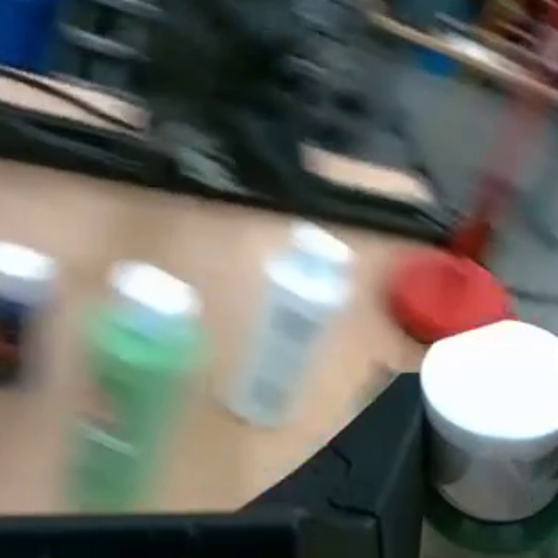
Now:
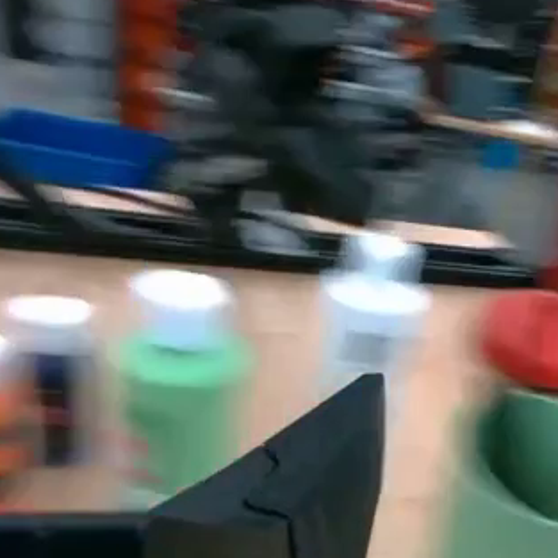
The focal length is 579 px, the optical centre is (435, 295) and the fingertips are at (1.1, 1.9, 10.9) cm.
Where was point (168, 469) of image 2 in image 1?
[128, 422]
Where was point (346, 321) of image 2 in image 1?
[280, 297]
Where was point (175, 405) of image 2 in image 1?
[140, 380]
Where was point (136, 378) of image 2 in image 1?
[110, 356]
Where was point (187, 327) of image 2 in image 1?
[159, 326]
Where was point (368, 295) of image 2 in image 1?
[301, 280]
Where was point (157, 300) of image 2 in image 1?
[135, 300]
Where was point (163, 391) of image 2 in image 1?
[133, 370]
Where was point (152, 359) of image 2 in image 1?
[124, 341]
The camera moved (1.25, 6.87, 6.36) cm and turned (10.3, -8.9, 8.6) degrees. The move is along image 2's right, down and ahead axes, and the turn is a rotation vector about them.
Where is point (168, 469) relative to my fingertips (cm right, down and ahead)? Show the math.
Match in image 1: (128, 422)
Lens distortion: small
With the camera's turn undone = (128, 422) rotated by (-10.3, 8.9, -8.6) degrees = (250, 563)
Shift in y = 563 - 469 = 94 px
Pixels from centre = 563 - 295 = 268 px
Depth = (focal length * move down - pixels from centre * move ahead) / shift = (579 * 6.87 - 268 * 6.36) / 94 = (3977.73 - 1704.48) / 94 = 2273.25 / 94 = 24.2 cm
Right of the camera = (x - centre x) * depth / focal length = (168 - 435) * 24.2 / 579 = -11.2 cm
Down from the camera = (y - centre y) * depth / focal length = (469 - 295) * 24.2 / 579 = 7.3 cm
Offset = (right, down, depth) - fingertips = (-11.2, 7.3, 24.2) - (1.1, 1.9, 10.9) = (-12.3, 5.4, 13.3) cm
Would closing now pinch that exact spot? no
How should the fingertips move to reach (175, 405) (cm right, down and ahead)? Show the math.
Match in image 1: (140, 380)
Lens distortion: small
With the camera's turn undone = (140, 380) rotated by (-10.3, 8.9, -8.6) degrees = (258, 518)
Shift in y = 518 - 405 = 113 px
Pixels from centre = 518 - 295 = 223 px
Depth = (focal length * move down - pixels from centre * move ahead) / shift = (579 * 6.87 - 223 * 6.36) / 113 = (3977.73 - 1418.28) / 113 = 2559.45 / 113 = 22.6 cm
Right of the camera = (x - centre x) * depth / focal length = (175 - 435) * 22.6 / 579 = -10.1 cm
Down from the camera = (y - centre y) * depth / focal length = (405 - 295) * 22.6 / 579 = 4.3 cm
Offset = (right, down, depth) - fingertips = (-10.1, 4.3, 22.6) - (1.1, 1.9, 10.9) = (-11.2, 2.4, 11.7) cm
Would closing now pinch that exact spot? no
